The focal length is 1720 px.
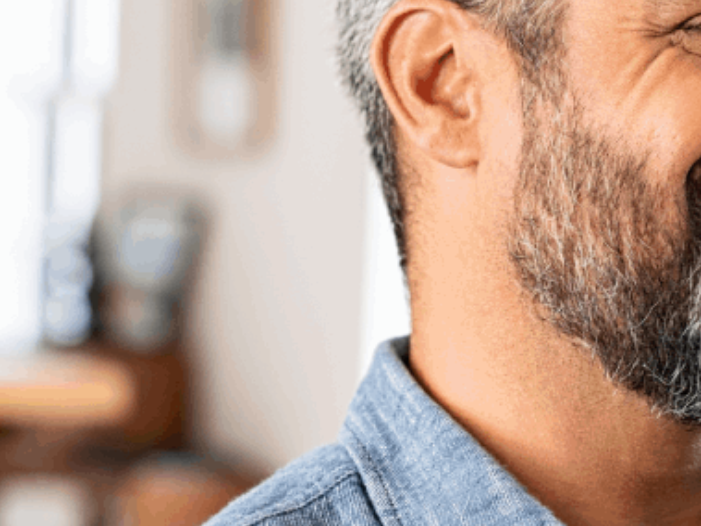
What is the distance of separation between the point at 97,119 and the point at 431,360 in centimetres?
538

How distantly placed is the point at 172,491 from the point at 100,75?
6.59 feet

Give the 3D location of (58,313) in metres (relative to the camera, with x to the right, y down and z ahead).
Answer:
(-0.97, 0.17, 5.74)

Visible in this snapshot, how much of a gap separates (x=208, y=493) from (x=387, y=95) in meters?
3.91

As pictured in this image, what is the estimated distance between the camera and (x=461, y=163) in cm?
108

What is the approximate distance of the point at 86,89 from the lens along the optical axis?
6.40 m

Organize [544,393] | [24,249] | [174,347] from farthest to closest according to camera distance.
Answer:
[24,249] → [174,347] → [544,393]

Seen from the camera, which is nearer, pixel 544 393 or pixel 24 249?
pixel 544 393

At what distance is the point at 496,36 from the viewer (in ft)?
3.44

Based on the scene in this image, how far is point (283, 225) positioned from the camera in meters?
5.32

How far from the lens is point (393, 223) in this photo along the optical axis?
46.5 inches

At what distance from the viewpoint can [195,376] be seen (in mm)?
5725

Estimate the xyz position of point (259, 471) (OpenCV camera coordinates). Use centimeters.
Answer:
(-28, 65, 537)

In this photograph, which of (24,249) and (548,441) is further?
(24,249)

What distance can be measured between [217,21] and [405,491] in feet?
15.6

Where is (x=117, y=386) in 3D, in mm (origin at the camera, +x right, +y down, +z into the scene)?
(-386, 204, 2868)

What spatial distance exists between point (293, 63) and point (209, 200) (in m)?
0.64

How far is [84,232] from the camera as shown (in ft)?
18.8

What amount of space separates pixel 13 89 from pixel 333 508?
600 cm

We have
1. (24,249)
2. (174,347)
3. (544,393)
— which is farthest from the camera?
(24,249)

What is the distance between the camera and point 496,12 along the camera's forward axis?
3.44 ft

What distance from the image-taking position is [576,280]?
1.01m
